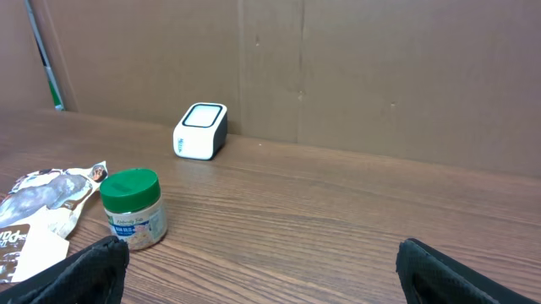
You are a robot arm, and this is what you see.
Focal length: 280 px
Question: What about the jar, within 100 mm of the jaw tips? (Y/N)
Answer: N

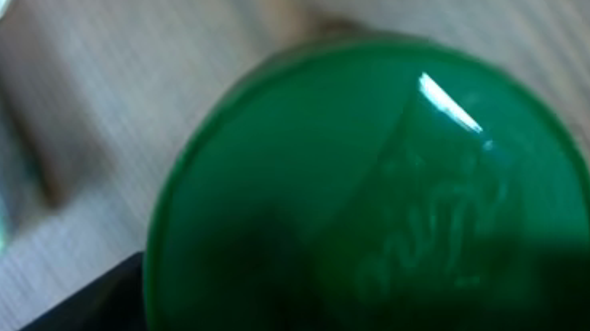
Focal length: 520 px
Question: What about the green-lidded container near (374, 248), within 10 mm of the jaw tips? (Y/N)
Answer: N

